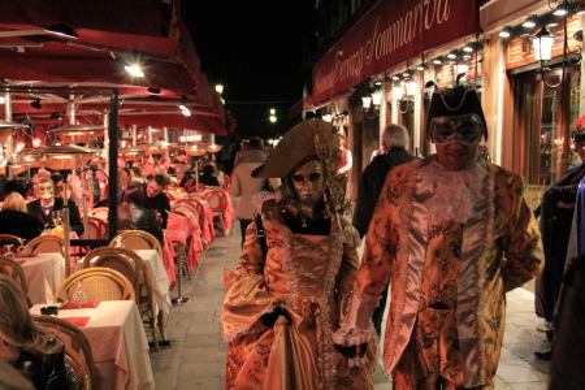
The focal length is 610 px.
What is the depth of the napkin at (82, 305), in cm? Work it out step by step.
Endpoints: (60, 305), (99, 304)
Physical span ≈ 28.2 cm
Apparent span = sqrt((99 - 60)^2 + (305 - 304)^2) = 39 px
Distance = focal length * physical span / apparent span = 610 * 28.2 / 39 = 441.1 cm
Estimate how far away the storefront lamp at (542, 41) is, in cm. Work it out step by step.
Endpoints: (544, 26), (544, 61)
Physical span ≈ 38.4 cm
Apparent span = 61 - 26 = 35 px
Distance = focal length * physical span / apparent span = 610 * 38.4 / 35 = 669.3 cm
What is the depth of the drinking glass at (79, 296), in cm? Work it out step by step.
Endpoints: (81, 281), (73, 308)
Physical span ≈ 22.9 cm
Apparent span = sqrt((81 - 73)^2 + (308 - 281)^2) = 28 px
Distance = focal length * physical span / apparent span = 610 * 22.9 / 28 = 498.9 cm
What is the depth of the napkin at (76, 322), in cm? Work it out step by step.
Endpoints: (62, 319), (90, 318)
Physical span ≈ 18.4 cm
Apparent span = sqrt((90 - 62)^2 + (319 - 318)^2) = 28 px
Distance = focal length * physical span / apparent span = 610 * 18.4 / 28 = 400.9 cm
